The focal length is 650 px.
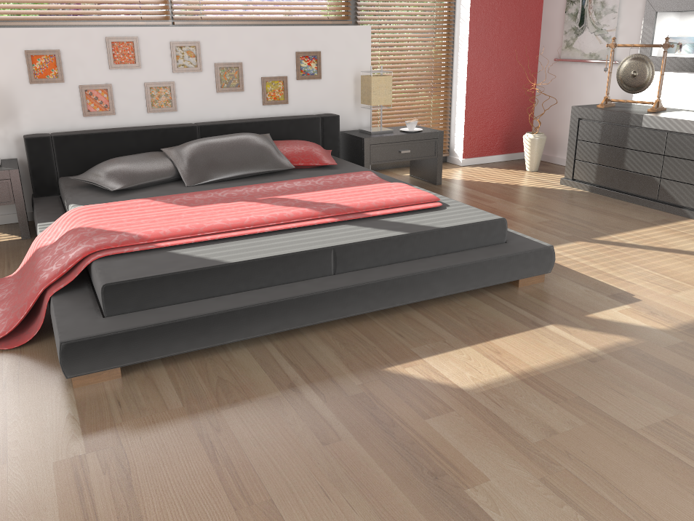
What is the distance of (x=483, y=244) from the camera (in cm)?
305

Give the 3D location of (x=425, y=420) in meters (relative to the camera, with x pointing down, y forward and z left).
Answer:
(0.50, 2.03, -0.25)

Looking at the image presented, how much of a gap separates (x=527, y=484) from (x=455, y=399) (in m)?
0.45

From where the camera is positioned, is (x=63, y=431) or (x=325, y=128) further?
(x=325, y=128)

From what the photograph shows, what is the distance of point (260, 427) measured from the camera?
1999 millimetres

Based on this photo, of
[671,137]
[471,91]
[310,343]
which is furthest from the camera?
[471,91]

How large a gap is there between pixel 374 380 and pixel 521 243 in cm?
122

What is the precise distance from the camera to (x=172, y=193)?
3599 millimetres

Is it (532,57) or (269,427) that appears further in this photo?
(532,57)

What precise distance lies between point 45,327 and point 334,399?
1352 millimetres

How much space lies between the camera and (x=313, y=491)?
172 cm

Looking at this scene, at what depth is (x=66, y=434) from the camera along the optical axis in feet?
6.48

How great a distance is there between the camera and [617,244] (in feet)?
12.0

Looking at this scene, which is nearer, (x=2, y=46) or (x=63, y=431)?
(x=63, y=431)

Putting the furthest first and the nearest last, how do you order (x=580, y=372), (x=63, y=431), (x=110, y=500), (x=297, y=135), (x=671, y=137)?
(x=297, y=135) > (x=671, y=137) > (x=580, y=372) > (x=63, y=431) > (x=110, y=500)

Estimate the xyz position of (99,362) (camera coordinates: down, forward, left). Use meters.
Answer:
(0.35, 2.21, 0.85)

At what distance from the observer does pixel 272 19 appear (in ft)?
15.9

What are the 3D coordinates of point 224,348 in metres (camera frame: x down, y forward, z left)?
(0.34, 2.50, 0.48)

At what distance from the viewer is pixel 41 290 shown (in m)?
2.53

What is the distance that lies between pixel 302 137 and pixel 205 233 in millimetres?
2148

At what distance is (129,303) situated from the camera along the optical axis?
2.36 metres

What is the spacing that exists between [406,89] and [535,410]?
4004mm

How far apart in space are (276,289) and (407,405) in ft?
2.47
